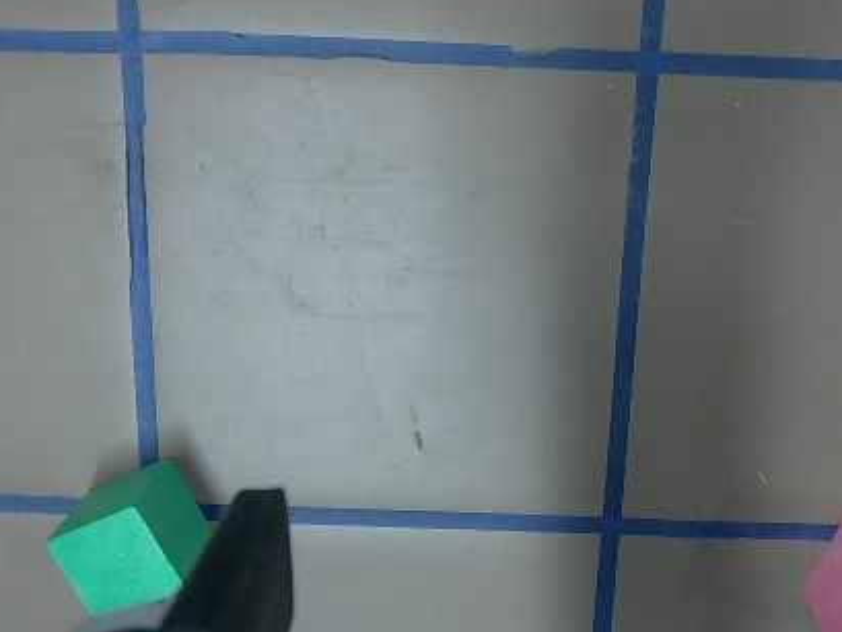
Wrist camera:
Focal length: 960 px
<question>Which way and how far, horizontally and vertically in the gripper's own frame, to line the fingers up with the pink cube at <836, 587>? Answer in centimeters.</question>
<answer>right by 14.9, down by 18.8</answer>
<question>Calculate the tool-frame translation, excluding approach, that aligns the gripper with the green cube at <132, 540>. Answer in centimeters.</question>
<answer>left by 19.2, down by 14.4</answer>
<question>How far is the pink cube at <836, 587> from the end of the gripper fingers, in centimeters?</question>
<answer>38.6</answer>
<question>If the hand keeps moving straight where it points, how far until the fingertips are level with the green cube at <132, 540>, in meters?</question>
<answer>0.260</answer>
